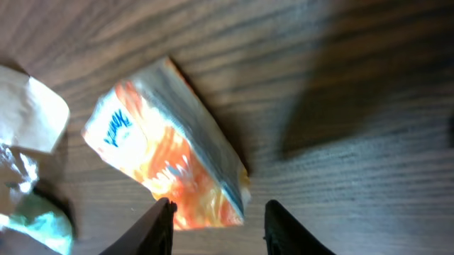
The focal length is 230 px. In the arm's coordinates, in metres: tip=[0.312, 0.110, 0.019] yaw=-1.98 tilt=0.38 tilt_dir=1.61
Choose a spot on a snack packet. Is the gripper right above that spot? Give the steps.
Snack packet: at (152, 133)
Spot straight below the gripper: (224, 210)
Error right in the picture ≈ -0.029 m
Error up in the picture ≈ 0.032 m
Picture right, in the arm's axes = (cos(yaw), sin(yaw)) = (cos(-1.98), sin(-1.98)) = (-0.398, -0.917)
Picture up, in the arm's axes = (-sin(yaw), cos(yaw)) = (0.917, -0.398)
Move = error right · picture right + error up · picture up = -0.029 · (-0.398, -0.917) + 0.032 · (0.917, -0.398) = (0.041, 0.014) m
Target = tip + move = (0.312, 0.110) + (0.041, 0.014) = (0.353, 0.124) m
Length of the move = √(0.041² + 0.014²) = 0.043 m
Lined up (within 0.02 m)? 0.043 ≥ 0.02, so no
